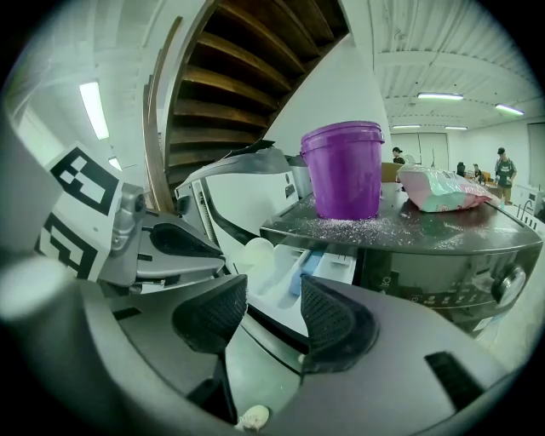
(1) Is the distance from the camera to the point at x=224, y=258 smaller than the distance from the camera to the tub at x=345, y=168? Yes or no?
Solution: Yes
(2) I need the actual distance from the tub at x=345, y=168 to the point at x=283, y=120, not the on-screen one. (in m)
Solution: ~1.661 m
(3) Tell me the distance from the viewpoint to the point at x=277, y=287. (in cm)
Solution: ~18.5 cm
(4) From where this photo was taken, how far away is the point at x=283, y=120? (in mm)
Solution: ~1423 mm
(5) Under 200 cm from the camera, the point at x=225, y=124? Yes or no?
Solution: Yes
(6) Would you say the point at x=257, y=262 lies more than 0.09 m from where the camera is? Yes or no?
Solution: Yes
